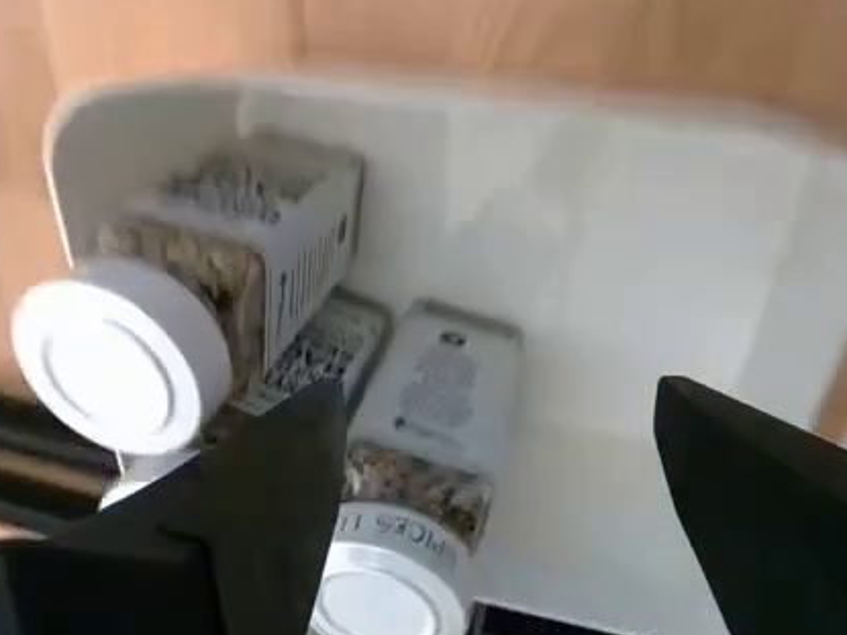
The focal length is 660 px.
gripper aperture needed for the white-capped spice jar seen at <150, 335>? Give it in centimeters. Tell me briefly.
About 5.2 centimetres.
